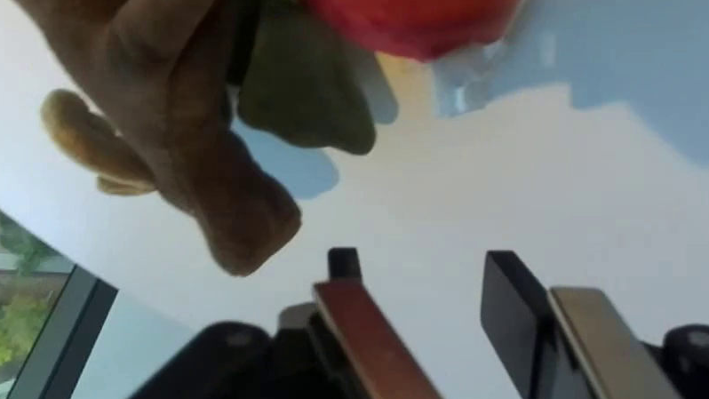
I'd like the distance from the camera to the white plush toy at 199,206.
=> No white plush toy in this image.
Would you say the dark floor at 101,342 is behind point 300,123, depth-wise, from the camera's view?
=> Not visible.
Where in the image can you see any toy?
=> 161,66
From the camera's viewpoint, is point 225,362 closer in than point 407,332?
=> Yep.
